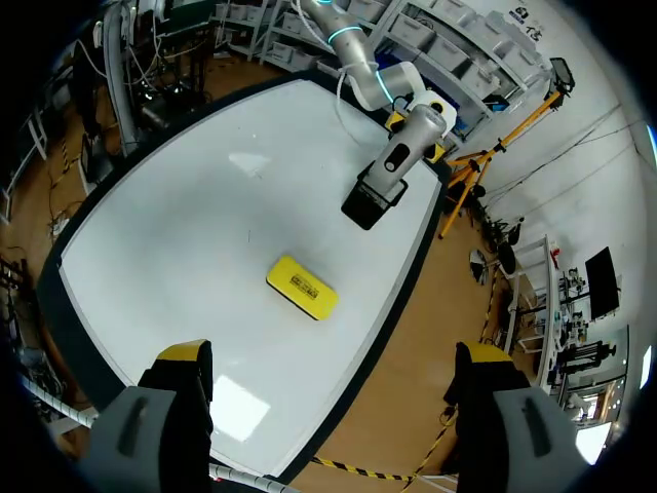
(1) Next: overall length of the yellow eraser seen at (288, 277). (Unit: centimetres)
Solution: 10.9 centimetres
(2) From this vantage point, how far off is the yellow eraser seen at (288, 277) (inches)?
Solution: 12.3 inches
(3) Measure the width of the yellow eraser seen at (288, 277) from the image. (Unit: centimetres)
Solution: 5.0 centimetres
